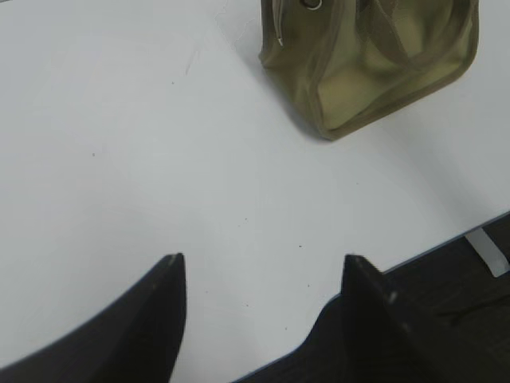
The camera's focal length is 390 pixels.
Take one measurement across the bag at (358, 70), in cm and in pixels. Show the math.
Physical span ≈ 22.9 cm
Endpoints: (265, 70), (466, 70)
Span in the image = 466 - 265 = 201 px
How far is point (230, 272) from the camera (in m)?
0.352
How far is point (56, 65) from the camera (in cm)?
50.7
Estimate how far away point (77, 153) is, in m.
0.430
